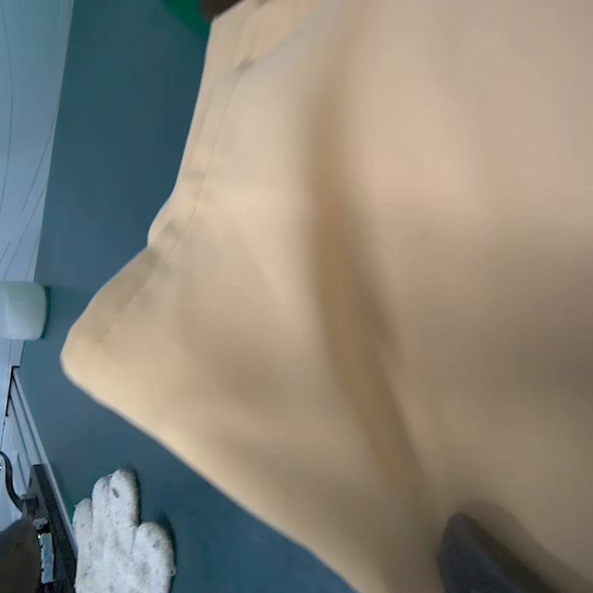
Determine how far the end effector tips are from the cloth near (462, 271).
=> 7.7 centimetres.
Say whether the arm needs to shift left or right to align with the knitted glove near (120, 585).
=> Left.
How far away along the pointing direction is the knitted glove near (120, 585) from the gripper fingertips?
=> 8.8 centimetres.
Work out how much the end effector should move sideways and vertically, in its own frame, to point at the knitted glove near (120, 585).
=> 6.8 centimetres to the left, 16.2 centimetres down.
